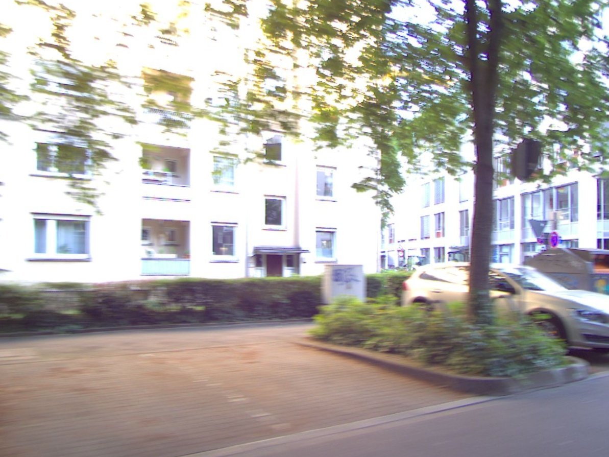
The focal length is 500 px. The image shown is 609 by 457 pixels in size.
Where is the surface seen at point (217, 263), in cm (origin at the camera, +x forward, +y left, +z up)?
(2035, 358, -137)

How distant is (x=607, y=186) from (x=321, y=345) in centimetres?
3386

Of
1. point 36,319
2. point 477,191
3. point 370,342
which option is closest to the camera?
point 477,191

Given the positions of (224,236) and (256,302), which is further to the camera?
(224,236)

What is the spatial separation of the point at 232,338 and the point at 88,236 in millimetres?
10697

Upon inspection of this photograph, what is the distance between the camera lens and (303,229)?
74.8ft

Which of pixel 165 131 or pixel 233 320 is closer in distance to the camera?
pixel 165 131

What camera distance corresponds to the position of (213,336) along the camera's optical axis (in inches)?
366

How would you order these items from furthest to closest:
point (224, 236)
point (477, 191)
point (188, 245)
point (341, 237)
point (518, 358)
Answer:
point (341, 237) → point (224, 236) → point (188, 245) → point (477, 191) → point (518, 358)

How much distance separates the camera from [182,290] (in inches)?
440

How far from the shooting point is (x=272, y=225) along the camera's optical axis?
72.9 feet

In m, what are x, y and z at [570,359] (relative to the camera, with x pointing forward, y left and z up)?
(7.14, -3.69, -1.75)

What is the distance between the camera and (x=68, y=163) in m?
7.62

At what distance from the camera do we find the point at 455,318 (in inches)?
291

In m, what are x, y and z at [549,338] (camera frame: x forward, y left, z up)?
(7.64, -3.63, -1.58)

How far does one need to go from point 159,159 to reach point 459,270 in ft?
51.1

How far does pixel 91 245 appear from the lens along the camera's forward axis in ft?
57.8

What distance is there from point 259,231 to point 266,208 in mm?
3323

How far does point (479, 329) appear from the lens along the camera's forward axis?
7.18 m

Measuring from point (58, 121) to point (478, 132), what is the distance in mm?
6202

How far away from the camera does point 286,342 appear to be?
8.91m

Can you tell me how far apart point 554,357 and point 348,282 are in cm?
643

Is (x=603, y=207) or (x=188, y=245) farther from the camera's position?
(x=603, y=207)
